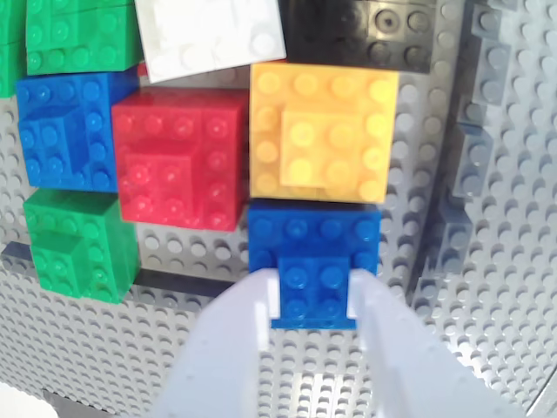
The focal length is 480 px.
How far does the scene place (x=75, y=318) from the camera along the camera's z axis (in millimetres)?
172

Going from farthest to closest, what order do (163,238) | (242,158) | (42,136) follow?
(163,238), (242,158), (42,136)

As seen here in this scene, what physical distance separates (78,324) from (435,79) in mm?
164

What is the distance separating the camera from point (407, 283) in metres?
0.151

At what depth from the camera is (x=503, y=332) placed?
0.158 meters

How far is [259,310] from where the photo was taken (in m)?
0.098

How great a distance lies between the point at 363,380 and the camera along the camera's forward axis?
174 mm

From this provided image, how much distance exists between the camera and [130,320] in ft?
0.552

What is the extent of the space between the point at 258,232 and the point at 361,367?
86 mm

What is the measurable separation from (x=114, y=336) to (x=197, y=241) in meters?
0.066

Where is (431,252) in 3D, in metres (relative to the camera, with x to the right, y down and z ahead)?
(0.036, 0.017, 0.131)

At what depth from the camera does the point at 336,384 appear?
0.578 ft

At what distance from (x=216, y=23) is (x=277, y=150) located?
0.033 m

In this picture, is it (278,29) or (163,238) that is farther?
(163,238)

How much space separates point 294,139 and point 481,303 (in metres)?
0.098

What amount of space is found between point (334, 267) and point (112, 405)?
0.545ft

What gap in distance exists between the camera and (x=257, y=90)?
104 millimetres

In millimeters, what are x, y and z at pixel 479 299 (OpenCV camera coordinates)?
(60, 37, 151)

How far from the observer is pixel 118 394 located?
192mm

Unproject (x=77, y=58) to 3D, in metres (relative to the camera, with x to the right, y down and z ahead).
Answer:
(-0.056, -0.033, 0.101)

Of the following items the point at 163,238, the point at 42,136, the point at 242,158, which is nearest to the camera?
the point at 42,136

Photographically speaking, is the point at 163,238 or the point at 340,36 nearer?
the point at 340,36

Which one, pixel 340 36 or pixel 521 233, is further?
pixel 521 233
